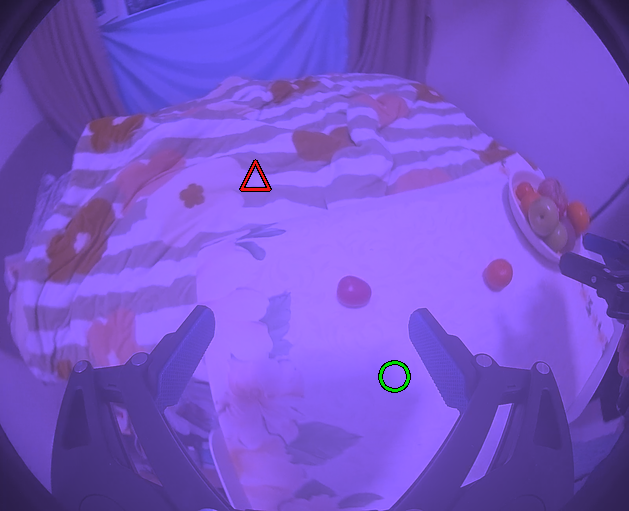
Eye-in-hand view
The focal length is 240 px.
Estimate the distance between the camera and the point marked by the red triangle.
about 606 mm
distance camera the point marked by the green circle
about 199 mm
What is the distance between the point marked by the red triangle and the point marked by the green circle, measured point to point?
about 556 mm
